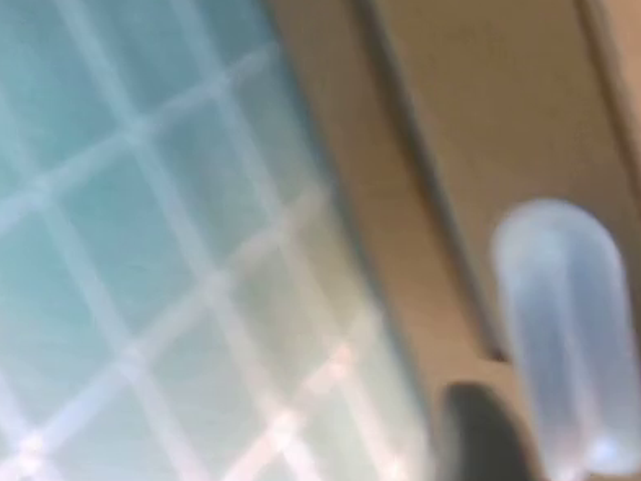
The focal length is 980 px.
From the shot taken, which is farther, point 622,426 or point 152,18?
point 152,18

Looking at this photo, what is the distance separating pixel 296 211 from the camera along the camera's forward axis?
32.4 centimetres

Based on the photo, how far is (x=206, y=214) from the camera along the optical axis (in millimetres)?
289

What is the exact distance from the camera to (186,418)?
10.46 inches

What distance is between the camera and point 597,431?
0.444ft

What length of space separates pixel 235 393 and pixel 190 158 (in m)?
0.070

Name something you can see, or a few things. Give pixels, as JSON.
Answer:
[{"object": "handle", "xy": [565, 339]}]

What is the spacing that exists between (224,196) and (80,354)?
0.250 ft

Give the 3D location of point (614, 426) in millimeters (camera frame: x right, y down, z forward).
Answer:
(39, 25, 135)

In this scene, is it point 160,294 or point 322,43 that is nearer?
point 160,294

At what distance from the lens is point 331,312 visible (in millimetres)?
329

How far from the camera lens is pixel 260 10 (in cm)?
32.9

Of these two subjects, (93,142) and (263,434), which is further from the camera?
(263,434)

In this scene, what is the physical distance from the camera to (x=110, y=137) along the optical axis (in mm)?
263

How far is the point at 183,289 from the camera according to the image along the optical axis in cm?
27.4

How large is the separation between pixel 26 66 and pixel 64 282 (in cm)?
5.5

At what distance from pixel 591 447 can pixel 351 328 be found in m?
0.202

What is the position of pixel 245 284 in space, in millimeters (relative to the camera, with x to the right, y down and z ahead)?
(-23, 13, 296)
